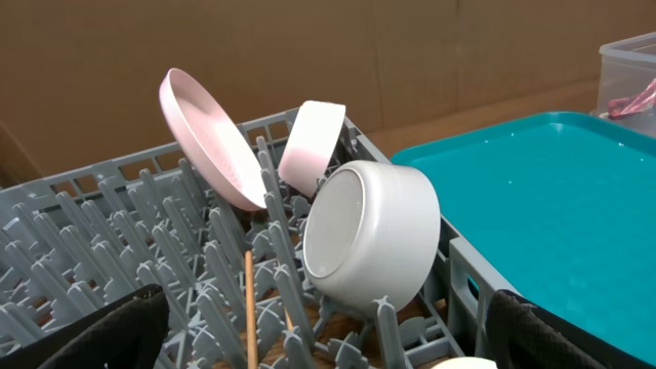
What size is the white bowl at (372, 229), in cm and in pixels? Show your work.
True size ~ 9.8 cm
Opposite edges: (354, 307), (389, 165)
Size in pixels = sqrt((389 - 354)**2 + (307 - 165)**2) = 146 px
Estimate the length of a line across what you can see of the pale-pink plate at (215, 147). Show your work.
True size ~ 15.6 cm
Opposite edges: (164, 78), (261, 208)
Size in pixels = sqrt((261 - 164)**2 + (208 - 78)**2) = 162 px
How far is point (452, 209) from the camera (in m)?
0.373
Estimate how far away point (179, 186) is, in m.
0.460
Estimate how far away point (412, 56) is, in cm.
55.8
